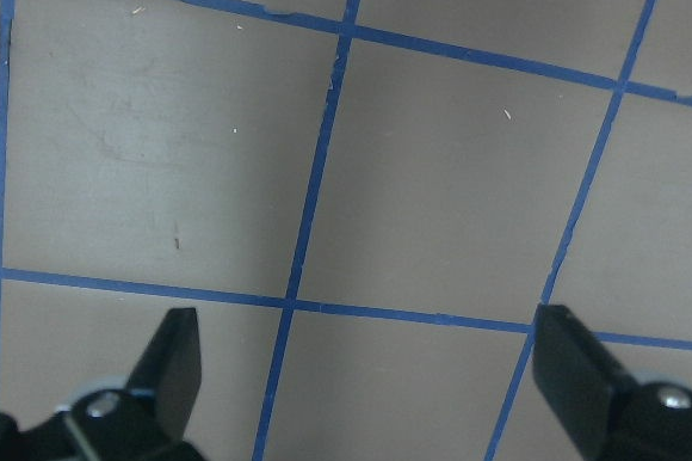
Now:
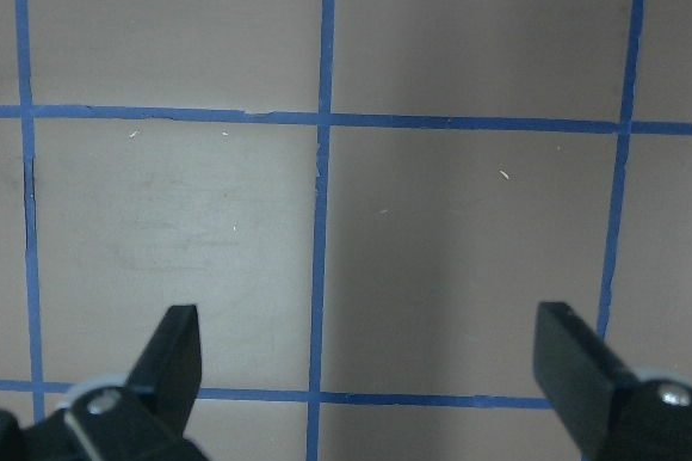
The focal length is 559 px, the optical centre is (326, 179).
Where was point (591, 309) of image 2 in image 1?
[552, 246]
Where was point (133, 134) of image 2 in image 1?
[135, 10]
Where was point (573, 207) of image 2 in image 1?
[559, 153]
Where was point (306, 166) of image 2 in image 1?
[319, 76]
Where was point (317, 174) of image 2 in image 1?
[330, 87]
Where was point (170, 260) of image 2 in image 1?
[160, 155]
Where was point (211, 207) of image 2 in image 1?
[213, 104]
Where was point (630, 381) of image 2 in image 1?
on the gripper
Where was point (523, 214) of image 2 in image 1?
[515, 153]
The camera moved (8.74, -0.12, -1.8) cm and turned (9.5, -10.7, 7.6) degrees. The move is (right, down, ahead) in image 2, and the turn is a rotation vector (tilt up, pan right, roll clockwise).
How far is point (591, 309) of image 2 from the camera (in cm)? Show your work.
Match in image 1: (552, 246)
Lens distortion: small
With the camera's turn undone = (552, 246) rotated by (-9.5, 10.7, -7.6) degrees = (710, 312)
Parallax in x = 710 − 591 = 119 px
Pixels from centre = 710 − 326 = 384 px
Depth = (focal length × move right − pixels from centre × move ahead) / parallax = (559 × 8.74 − 384 × (-1.8)) / 119 = (4885.66 − (-691.2)) / 119 = 5576.86 / 119 = 46.9 cm
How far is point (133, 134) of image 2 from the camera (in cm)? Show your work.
Match in image 1: (135, 10)
Lens distortion: small
With the camera's turn undone = (135, 10) rotated by (-9.5, 10.7, -7.6) degrees = (237, 130)
Parallax in x = 237 − 133 = 104 px
Pixels from centre = 237 − 326 = -89 px
Depth = (focal length × move right − pixels from centre × move ahead) / parallax = (559 × 8.74 − (-89) × (-1.8)) / 104 = (4885.66 − 160.2) / 104 = 4725.46 / 104 = 45.4 cm
